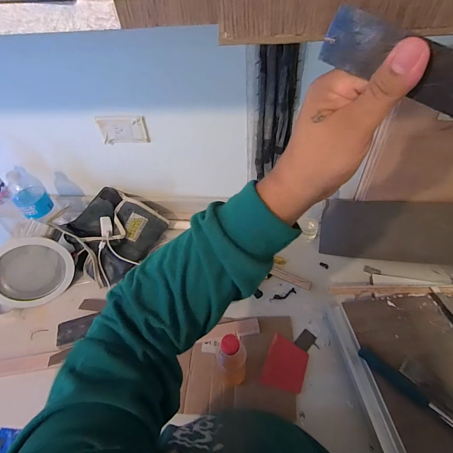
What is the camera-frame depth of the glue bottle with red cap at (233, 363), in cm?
53.4
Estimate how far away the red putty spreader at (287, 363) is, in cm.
60.8
